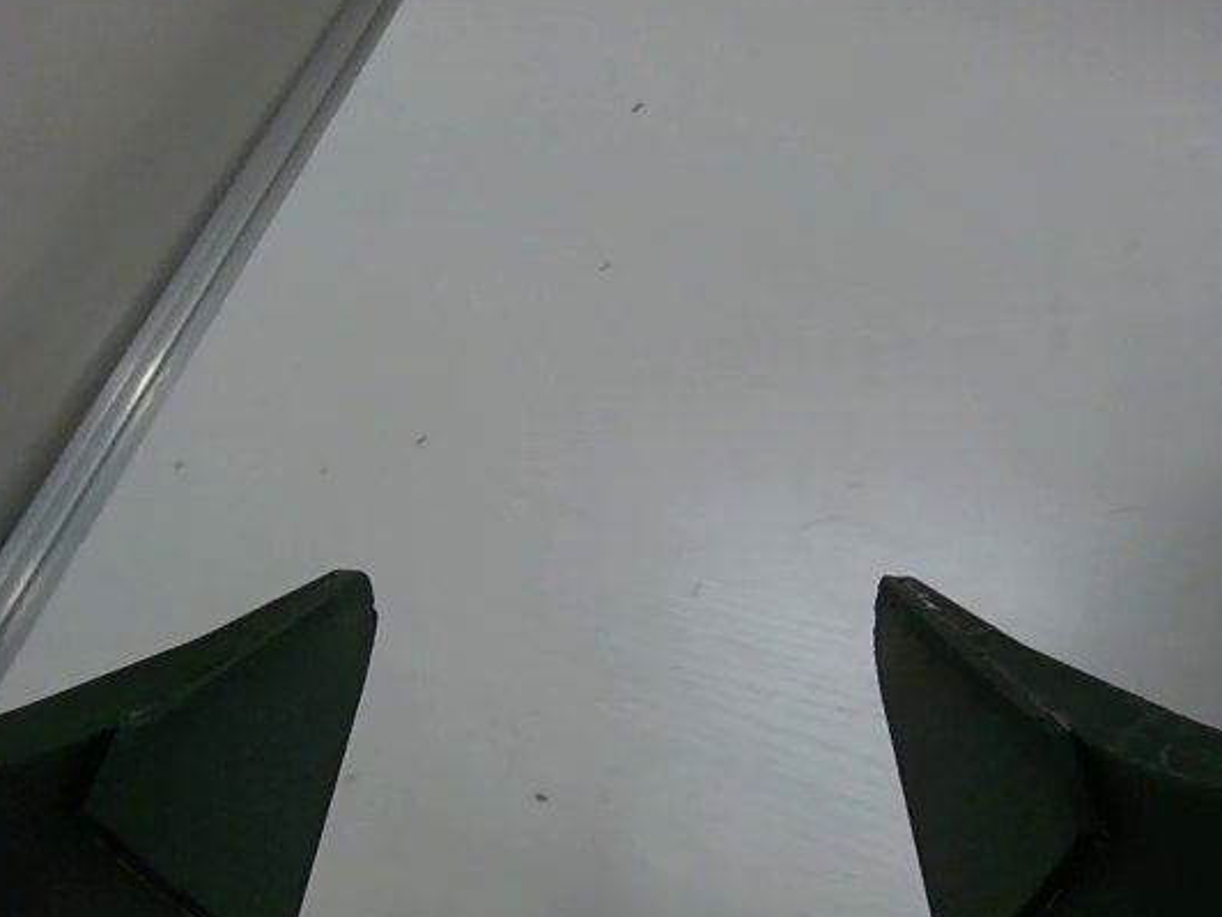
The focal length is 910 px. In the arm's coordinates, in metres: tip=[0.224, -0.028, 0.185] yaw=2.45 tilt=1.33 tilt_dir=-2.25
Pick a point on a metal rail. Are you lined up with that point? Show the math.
Metal rail: pixel (187, 311)
Going straight down, the gripper lands at: (675, 768)
Offset right in the image ≈ -0.241 m
Offset up in the image ≈ 0.221 m
Image right, in the arm's axes = (cos(yaw), sin(yaw)) = (cos(2.45), sin(2.45)) = (-0.770, 0.638)
Image up, in the arm's axes = (-sin(yaw), cos(yaw)) = (-0.638, -0.770)
Move = offset right × image right + offset up × image up = -0.241 × (-0.770, 0.638) + 0.221 × (-0.638, -0.770) = (0.045, -0.324) m
Target = tip + move = (0.224, -0.028) + (0.045, -0.324) = (0.269, -0.352) m
Length of the move = √(0.045² + (-0.324)²) = 0.327 m
Lined up (within 0.02 m)? 0.327 ≥ 0.02, so no
